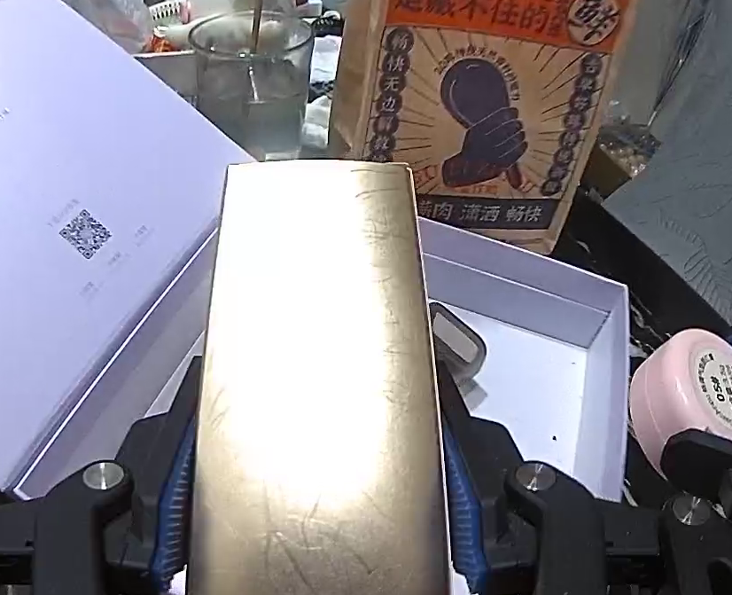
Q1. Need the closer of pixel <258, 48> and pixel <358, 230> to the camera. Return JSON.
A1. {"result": "pixel <358, 230>"}

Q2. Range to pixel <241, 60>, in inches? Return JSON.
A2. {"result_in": 14.3}

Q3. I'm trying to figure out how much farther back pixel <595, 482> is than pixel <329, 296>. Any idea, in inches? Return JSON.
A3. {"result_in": 4.8}

